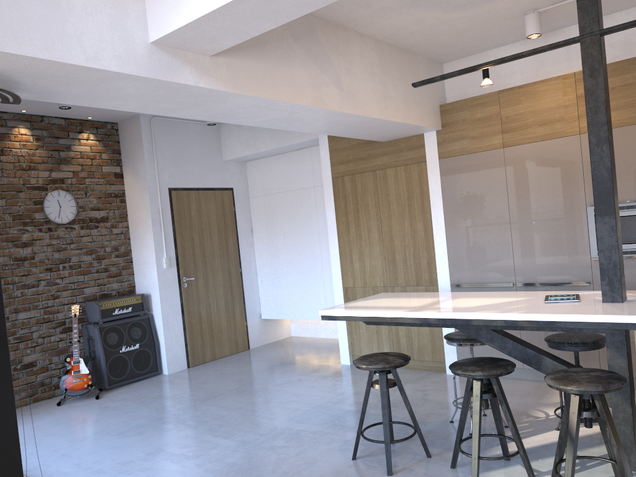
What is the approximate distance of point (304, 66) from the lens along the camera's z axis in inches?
139

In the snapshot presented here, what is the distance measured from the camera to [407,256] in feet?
17.4

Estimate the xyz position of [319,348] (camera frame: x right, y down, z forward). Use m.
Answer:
(0.02, 1.26, 6.83)

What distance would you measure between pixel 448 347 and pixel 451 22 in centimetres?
281

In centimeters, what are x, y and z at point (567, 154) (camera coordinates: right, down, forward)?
(196, -73, 433)

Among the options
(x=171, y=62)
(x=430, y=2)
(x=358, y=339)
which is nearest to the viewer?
(x=171, y=62)

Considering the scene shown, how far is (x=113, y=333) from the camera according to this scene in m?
5.92

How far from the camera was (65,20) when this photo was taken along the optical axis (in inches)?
91.5

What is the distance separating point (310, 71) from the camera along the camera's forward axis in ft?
11.7

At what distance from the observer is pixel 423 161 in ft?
16.8

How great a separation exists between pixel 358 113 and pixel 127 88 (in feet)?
5.71

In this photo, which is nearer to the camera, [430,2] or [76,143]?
[430,2]

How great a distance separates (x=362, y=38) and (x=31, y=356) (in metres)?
4.43

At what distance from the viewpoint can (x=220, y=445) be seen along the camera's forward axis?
3.92 metres

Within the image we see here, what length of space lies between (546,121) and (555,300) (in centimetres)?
189

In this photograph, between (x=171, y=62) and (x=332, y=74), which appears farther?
(x=332, y=74)

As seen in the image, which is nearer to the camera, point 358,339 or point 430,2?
point 430,2

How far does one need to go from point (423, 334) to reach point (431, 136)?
6.10 feet

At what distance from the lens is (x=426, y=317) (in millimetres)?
3242

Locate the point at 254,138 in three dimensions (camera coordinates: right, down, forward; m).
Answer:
(-0.77, -1.31, 6.69)

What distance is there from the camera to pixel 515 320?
2.92 m

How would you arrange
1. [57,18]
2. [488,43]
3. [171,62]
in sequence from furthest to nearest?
[488,43], [171,62], [57,18]

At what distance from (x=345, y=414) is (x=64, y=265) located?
3499 millimetres
